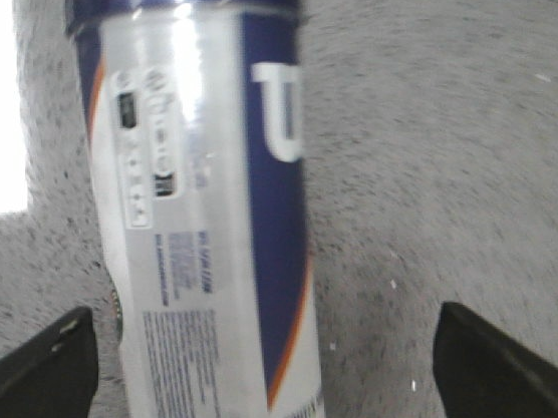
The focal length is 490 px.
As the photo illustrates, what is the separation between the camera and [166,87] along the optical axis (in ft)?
0.344

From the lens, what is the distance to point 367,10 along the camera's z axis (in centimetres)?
23.3

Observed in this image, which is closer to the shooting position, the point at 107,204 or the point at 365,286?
the point at 107,204

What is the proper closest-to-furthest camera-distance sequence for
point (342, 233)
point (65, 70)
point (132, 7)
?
point (132, 7), point (65, 70), point (342, 233)

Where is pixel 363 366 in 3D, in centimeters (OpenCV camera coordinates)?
(4.4, 8.1, 25.7)

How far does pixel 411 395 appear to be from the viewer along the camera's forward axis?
269mm

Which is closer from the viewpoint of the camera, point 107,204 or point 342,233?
point 107,204

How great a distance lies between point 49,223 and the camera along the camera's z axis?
0.201 metres

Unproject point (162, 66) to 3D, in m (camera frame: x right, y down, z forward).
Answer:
(-0.025, -0.030, 0.104)

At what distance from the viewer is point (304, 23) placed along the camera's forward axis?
0.220 meters

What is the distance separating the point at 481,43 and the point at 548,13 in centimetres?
4.5

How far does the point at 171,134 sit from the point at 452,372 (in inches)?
3.05

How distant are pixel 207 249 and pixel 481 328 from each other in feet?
0.193

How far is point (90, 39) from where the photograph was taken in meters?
0.108

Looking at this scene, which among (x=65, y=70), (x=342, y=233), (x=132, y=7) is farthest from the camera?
(x=342, y=233)

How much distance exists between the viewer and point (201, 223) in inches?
4.39

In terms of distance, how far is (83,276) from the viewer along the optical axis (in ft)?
0.681

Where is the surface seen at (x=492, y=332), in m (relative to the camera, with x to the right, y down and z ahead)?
(0.039, 0.023, 0.093)

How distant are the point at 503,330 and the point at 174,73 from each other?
25.2 centimetres

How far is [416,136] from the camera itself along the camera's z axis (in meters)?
0.250

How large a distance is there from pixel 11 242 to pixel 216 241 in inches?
4.95

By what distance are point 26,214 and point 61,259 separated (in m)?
0.023

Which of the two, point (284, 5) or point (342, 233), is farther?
point (342, 233)
